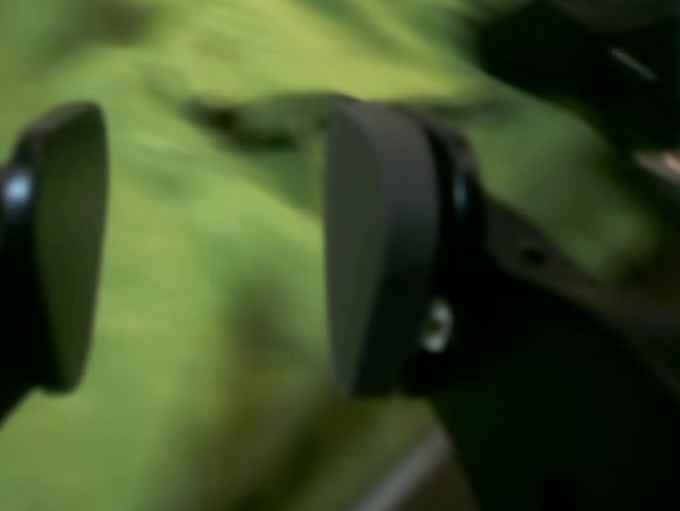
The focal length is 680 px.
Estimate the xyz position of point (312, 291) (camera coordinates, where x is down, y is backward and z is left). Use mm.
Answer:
(10, -207, 9)

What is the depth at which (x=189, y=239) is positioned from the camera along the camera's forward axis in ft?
0.66

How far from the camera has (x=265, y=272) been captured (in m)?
0.20

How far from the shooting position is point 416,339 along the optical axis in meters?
0.09

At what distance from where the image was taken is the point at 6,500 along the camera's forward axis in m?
0.16

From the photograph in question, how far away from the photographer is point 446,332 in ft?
0.30

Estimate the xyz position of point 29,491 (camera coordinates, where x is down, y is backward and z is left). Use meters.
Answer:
(0.059, -0.165, 0.077)

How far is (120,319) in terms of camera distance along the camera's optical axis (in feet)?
0.62

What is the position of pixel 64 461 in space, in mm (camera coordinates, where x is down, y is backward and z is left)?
(53, -170, 70)

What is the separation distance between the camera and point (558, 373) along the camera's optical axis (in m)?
0.08

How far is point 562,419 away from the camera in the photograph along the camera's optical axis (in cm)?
7.7

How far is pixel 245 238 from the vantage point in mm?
204

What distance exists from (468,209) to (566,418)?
0.083ft
